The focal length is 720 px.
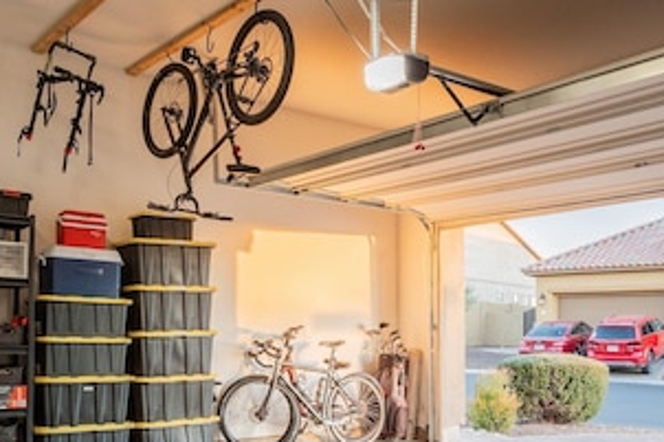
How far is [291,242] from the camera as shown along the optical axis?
713 cm

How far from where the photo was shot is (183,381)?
568cm

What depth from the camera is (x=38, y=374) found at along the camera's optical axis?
208 inches

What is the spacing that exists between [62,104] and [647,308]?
11.3 metres

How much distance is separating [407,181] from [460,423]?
2.88 m

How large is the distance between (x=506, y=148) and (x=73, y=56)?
139 inches

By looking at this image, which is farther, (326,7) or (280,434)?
(280,434)

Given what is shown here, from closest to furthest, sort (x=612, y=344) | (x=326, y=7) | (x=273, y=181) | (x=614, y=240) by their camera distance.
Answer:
(x=326, y=7) < (x=273, y=181) < (x=612, y=344) < (x=614, y=240)

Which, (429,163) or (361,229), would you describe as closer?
(429,163)

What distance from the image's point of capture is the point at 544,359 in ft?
29.9

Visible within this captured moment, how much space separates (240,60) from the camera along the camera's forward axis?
4.80 m

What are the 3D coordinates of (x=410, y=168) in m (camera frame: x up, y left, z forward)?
(0.40, -0.62, 5.71)

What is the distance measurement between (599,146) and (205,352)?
3371 millimetres

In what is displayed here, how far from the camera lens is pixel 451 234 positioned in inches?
294

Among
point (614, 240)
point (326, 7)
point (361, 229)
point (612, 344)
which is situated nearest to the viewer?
point (326, 7)

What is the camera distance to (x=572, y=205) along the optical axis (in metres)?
6.13

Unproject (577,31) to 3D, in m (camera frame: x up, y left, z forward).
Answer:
(1.33, -1.76, 5.25)

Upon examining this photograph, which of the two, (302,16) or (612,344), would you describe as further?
(612,344)

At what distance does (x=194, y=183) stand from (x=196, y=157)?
0.23m

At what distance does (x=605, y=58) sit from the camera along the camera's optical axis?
5.75 meters

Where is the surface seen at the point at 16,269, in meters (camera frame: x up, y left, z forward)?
(-0.36, 2.20, 5.23)

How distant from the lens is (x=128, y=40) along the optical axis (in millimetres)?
5784

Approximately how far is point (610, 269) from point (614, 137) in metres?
10.2
